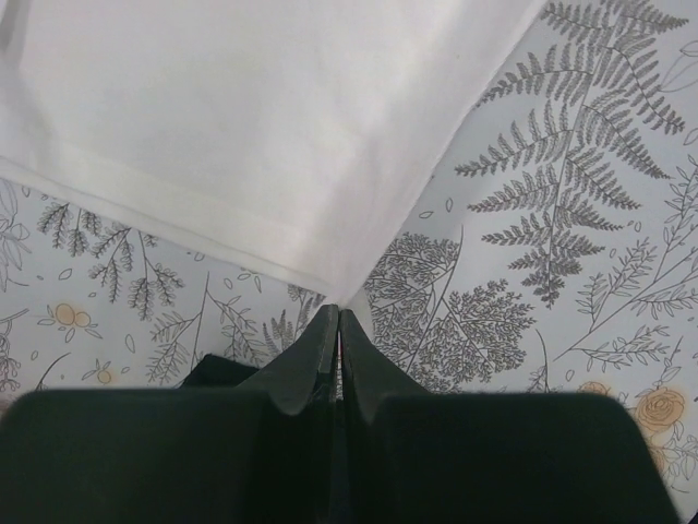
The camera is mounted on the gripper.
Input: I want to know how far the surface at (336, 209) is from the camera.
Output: 8.5 inches
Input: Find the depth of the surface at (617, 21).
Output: 7.3 inches
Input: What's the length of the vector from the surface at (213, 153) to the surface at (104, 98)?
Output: 2.3 inches
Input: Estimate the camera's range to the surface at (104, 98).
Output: 8.0 inches
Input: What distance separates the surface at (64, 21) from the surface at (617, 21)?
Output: 9.8 inches
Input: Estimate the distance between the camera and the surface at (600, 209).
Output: 8.3 inches
